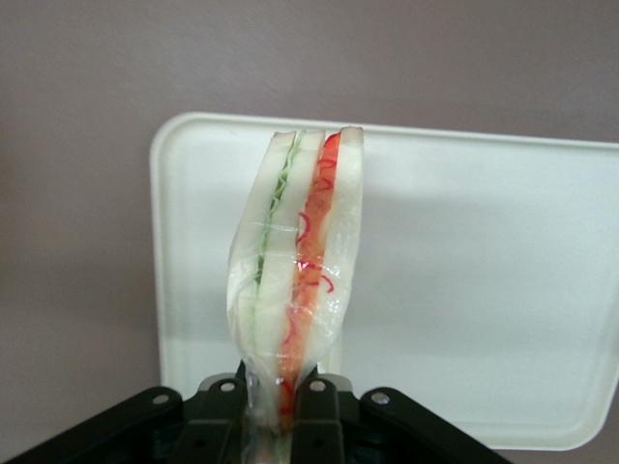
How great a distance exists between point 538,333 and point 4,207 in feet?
1.40

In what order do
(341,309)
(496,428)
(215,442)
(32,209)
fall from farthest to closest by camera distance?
(496,428)
(32,209)
(341,309)
(215,442)

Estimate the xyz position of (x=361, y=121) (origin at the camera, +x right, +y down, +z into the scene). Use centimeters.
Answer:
(3.4, -8.1, 26.3)

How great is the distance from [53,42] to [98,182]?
93 mm

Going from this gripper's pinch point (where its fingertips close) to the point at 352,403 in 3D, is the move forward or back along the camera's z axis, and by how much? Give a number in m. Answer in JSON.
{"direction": "back", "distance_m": 0.049}

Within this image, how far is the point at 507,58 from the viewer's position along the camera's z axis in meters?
0.25

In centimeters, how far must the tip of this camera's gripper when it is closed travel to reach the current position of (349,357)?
16.1

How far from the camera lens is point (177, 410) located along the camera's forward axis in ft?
0.35

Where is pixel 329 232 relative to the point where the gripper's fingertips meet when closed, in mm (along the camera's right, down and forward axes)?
(19, -54, -14)

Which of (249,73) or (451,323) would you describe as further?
(451,323)

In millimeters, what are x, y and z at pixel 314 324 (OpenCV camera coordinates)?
(1, 31, 133)

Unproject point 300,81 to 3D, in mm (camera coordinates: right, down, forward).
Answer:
(-8, -106, 255)

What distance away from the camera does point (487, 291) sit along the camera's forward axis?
299mm

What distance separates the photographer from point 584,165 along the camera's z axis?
0.28m

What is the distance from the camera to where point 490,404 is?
32.8 cm

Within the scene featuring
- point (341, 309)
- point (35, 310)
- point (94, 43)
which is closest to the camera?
point (341, 309)

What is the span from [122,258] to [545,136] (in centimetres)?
32.7

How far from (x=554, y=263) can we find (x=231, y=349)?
0.27 m

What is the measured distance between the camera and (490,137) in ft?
0.86

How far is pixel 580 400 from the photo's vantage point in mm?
330

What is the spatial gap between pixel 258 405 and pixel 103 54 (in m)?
0.25

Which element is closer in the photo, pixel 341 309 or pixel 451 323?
pixel 341 309

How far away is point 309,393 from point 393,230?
0.19m

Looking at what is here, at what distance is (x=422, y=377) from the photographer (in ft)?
1.04

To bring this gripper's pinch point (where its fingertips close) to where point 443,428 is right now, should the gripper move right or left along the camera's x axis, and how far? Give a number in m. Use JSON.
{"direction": "right", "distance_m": 0.046}

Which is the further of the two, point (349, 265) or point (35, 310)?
point (35, 310)

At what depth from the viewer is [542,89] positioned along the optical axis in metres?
0.26
